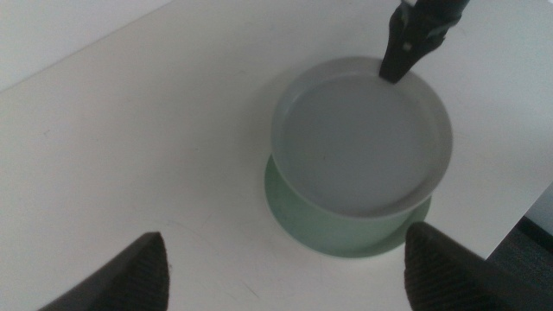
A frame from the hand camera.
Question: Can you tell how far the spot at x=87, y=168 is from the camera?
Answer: The depth is 49.4 centimeters.

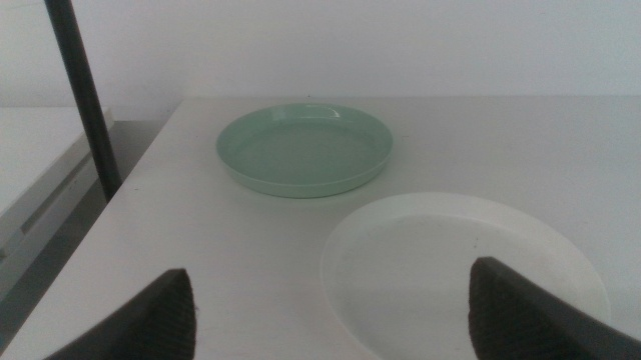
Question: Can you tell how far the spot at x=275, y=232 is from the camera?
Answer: The depth is 39.4 centimeters.

